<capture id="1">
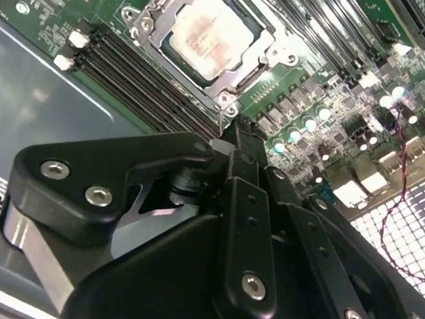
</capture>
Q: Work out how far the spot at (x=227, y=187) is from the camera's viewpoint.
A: It's 9.7 centimetres away.
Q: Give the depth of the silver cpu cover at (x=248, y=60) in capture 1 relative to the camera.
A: 19.5 centimetres or so.
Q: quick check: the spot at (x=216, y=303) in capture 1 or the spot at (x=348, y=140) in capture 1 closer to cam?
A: The spot at (x=216, y=303) in capture 1 is closer to the camera.
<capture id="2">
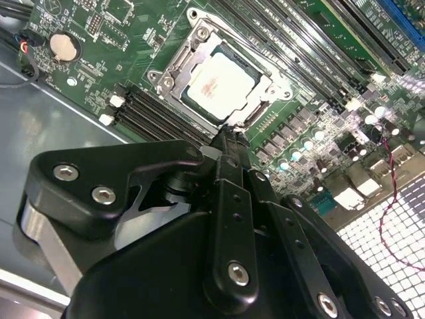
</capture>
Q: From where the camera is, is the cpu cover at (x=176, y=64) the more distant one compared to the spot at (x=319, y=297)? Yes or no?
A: Yes.
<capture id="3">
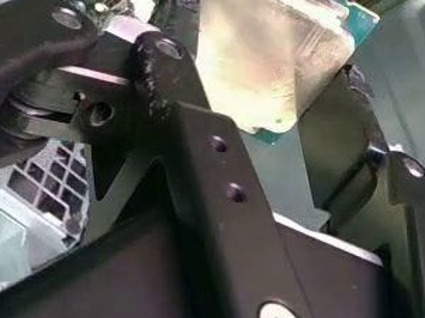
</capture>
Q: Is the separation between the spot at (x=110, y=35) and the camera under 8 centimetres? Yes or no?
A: No.
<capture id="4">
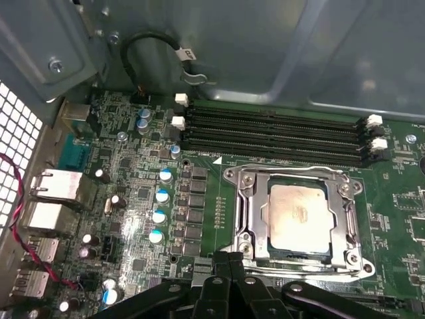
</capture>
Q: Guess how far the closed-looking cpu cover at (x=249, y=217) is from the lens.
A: It's roughly 17.4 centimetres from the lens.
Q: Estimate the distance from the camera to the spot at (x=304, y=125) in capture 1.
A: The depth is 21.8 centimetres.
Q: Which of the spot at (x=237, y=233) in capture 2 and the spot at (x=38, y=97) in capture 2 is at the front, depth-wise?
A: The spot at (x=237, y=233) in capture 2, I think.
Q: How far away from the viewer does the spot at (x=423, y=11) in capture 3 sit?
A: 30.0 centimetres or so.
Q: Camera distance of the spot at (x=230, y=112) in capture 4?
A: 20.5 centimetres from the camera.
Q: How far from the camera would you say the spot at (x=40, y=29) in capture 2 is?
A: 19.8 centimetres.
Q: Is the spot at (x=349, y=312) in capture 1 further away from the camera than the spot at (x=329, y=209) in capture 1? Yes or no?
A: No.
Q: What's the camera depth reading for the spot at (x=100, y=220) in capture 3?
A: 10.3 centimetres.
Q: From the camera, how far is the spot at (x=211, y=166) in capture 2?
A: Roughly 12.0 centimetres.
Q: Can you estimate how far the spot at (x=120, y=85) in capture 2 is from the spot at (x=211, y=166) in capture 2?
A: Just about 12.5 centimetres.
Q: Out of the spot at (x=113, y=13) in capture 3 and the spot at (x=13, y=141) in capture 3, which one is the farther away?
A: It would be the spot at (x=113, y=13) in capture 3.
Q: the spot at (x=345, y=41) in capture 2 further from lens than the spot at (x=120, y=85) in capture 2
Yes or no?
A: No.
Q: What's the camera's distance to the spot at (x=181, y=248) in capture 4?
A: Depth: 16.8 centimetres.
